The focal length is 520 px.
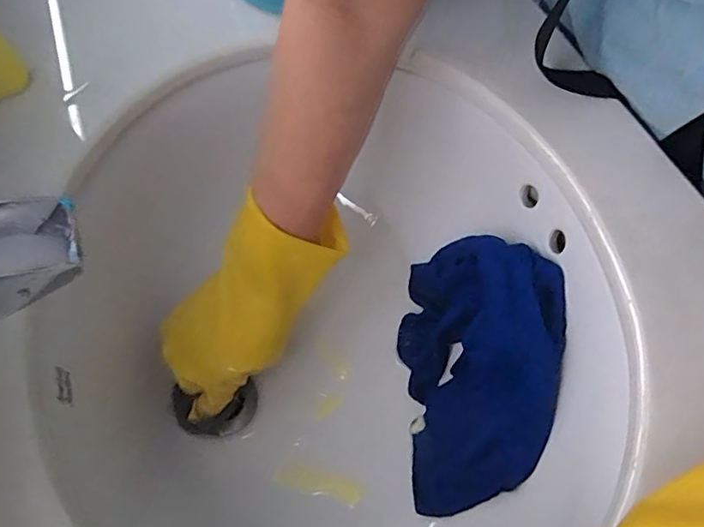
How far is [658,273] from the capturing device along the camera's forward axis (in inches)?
12.99

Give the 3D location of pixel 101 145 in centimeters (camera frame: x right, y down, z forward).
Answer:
(-19.6, -9.2, 42.5)

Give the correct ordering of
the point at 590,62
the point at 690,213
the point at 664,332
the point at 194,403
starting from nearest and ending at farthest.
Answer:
the point at 664,332 < the point at 690,213 < the point at 590,62 < the point at 194,403

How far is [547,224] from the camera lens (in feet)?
1.319

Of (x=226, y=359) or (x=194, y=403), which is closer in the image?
(x=226, y=359)

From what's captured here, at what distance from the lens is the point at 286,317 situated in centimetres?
42.6

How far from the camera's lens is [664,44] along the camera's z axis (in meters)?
0.321

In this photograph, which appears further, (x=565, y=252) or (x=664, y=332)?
(x=565, y=252)

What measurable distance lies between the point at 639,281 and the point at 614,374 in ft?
0.208

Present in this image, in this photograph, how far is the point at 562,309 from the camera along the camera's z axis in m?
0.380

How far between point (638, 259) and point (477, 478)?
0.195 meters

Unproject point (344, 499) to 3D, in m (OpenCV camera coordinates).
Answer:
(-0.006, 0.196, 0.425)

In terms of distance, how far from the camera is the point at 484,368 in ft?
1.276

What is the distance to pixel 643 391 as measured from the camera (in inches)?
11.69

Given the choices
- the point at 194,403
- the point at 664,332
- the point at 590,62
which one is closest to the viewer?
the point at 664,332

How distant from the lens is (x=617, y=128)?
0.394m

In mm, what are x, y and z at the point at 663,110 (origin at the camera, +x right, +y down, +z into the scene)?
(216, -106, 358)

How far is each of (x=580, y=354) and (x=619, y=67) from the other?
207 millimetres

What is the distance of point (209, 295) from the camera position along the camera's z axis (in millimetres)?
424

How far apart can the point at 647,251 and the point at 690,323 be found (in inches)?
2.09

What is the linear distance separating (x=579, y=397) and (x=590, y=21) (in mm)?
273

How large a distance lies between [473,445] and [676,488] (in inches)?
7.46

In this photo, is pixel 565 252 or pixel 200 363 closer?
pixel 565 252
